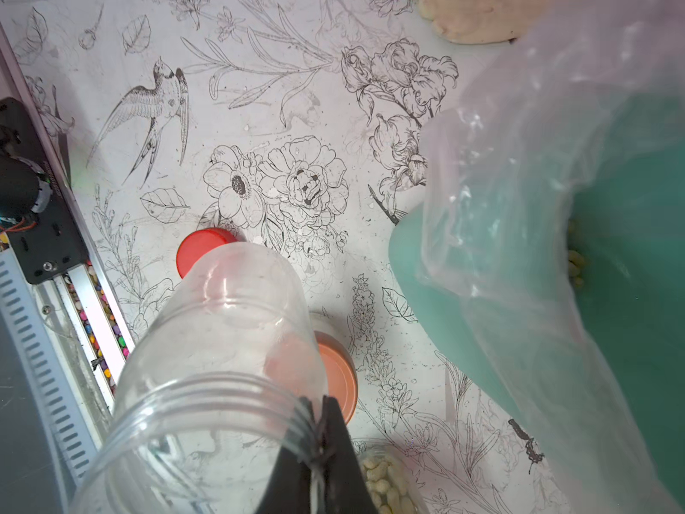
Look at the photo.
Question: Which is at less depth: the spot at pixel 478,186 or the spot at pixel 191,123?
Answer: the spot at pixel 478,186

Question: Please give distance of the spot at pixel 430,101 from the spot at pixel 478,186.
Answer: 11.4 inches

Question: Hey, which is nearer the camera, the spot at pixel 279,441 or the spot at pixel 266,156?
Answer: the spot at pixel 279,441

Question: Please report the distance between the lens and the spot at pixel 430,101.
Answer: 14.5 inches

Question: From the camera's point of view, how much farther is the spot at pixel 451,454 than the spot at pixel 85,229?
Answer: 2.2 inches

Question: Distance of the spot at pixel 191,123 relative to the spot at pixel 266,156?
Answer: 3.9 inches

